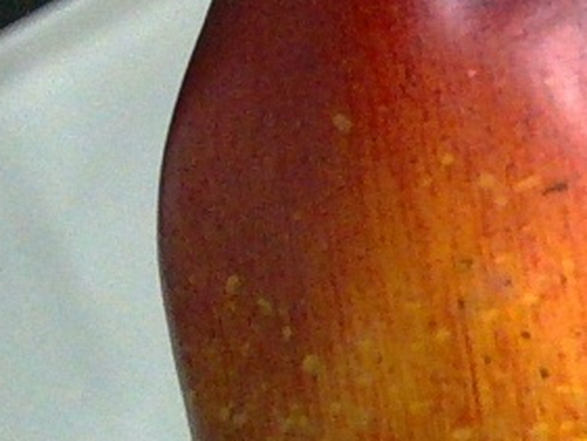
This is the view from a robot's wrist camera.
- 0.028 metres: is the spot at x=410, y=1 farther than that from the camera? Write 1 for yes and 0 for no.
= 1
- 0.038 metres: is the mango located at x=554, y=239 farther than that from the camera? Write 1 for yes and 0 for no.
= 1
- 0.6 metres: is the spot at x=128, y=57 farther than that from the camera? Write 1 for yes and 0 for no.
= 0
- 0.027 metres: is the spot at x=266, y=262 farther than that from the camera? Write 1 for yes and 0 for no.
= 1
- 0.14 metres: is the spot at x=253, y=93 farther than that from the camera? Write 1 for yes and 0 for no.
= 0
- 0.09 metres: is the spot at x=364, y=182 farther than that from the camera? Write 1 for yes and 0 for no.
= 0
